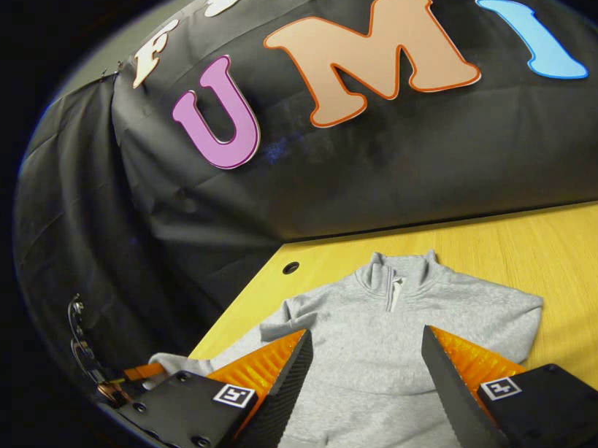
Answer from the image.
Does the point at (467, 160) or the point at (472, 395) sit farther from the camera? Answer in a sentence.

When the point at (467, 160) and the point at (472, 395) are compared by camera distance, the farther is the point at (467, 160).

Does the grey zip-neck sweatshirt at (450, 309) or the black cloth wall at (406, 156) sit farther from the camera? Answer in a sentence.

When the grey zip-neck sweatshirt at (450, 309) and the black cloth wall at (406, 156) are compared by camera distance, the farther is the black cloth wall.

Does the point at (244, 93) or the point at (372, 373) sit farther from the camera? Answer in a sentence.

When the point at (244, 93) and the point at (372, 373) are compared by camera distance, the farther is the point at (244, 93).

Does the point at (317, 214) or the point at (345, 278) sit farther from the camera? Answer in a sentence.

When the point at (317, 214) and the point at (345, 278) are compared by camera distance, the farther is the point at (317, 214).

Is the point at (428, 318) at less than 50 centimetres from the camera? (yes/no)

yes

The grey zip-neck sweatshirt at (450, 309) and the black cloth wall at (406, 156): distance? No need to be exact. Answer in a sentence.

A straight line from the grey zip-neck sweatshirt at (450, 309) to the black cloth wall at (406, 156) would be 34 centimetres long.

